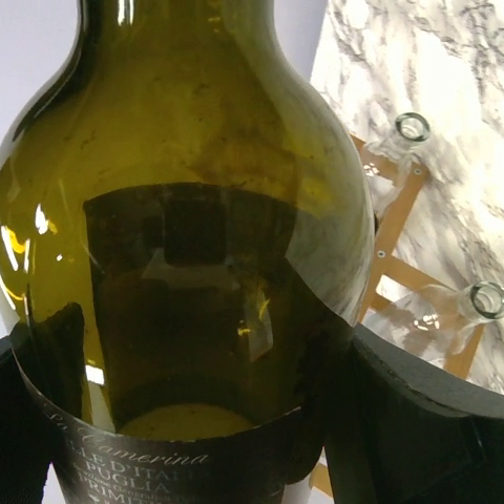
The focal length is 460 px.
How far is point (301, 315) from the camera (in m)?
0.071
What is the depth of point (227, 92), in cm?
6.3
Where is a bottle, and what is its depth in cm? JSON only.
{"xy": [425, 322], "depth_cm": 42.8}
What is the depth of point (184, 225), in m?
0.062
